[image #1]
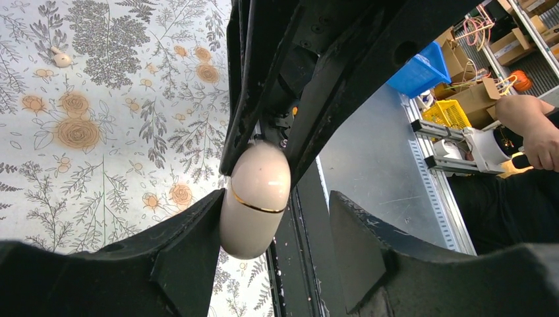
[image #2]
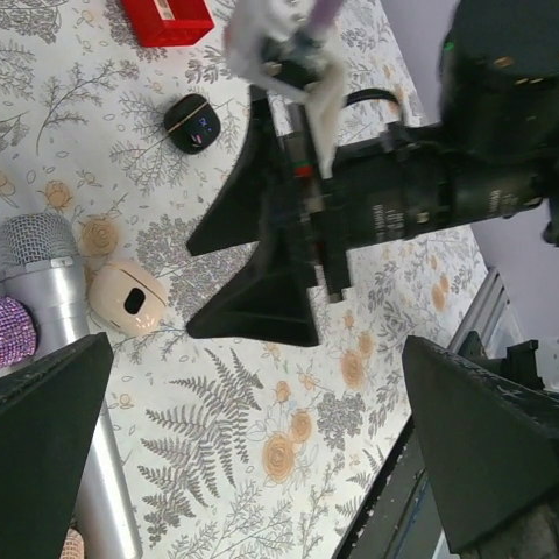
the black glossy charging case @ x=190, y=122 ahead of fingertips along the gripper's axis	28.4 centimeters.
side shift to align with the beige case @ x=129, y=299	Left by 8.6 centimeters.
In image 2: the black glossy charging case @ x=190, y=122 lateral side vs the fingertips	Left.
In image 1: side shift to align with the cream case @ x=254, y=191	Left by 0.7 centimeters.
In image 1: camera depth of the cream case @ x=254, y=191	10.0 centimeters.
